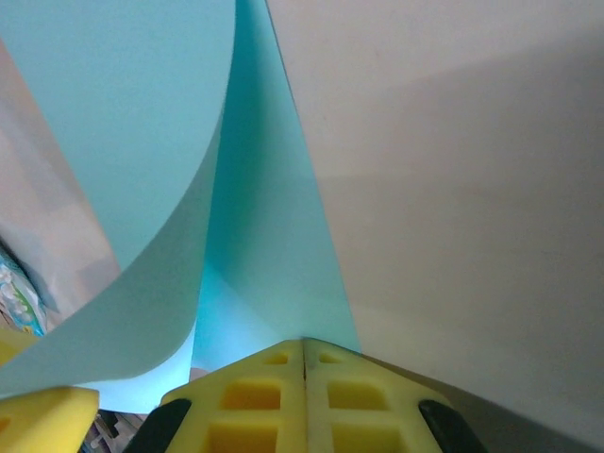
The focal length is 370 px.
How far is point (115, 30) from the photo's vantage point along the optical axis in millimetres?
83

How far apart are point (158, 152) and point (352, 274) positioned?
2.35 inches

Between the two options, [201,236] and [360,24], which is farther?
[201,236]

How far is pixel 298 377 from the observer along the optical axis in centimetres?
7.1

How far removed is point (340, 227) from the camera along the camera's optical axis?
6.8 centimetres

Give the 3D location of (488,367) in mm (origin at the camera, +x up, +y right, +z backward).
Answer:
(-24, 32, -62)

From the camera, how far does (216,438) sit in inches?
2.37

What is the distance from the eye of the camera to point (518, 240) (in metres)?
0.05

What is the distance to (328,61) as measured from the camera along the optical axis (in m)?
0.06

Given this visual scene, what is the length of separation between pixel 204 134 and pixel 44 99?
8.4 centimetres

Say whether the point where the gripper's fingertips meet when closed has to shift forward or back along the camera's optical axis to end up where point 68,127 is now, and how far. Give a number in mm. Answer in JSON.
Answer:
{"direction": "forward", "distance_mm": 28}

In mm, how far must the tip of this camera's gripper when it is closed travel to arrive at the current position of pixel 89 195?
103

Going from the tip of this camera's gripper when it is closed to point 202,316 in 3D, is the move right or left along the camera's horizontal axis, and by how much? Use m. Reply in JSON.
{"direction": "left", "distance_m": 0.033}

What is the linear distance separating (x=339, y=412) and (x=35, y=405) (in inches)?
2.56

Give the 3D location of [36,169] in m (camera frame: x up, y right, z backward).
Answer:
(0.026, -0.118, -0.165)

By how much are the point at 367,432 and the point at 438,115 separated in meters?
0.05

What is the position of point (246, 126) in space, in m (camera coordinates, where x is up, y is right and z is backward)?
(0.019, -0.010, -0.070)

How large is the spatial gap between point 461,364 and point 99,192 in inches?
4.92

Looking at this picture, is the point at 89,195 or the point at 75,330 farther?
the point at 89,195

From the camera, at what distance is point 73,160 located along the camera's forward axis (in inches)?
5.26

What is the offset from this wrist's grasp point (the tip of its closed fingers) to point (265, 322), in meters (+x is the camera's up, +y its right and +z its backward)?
(0.008, -0.010, -0.004)

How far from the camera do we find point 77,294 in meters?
0.22

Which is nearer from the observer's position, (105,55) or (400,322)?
(400,322)

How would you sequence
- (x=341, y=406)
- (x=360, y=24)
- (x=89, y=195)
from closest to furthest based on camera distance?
(x=360, y=24) → (x=341, y=406) → (x=89, y=195)

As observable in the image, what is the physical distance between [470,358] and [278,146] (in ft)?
0.16

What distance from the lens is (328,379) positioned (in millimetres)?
71

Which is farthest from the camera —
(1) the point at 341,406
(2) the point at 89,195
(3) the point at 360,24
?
(2) the point at 89,195
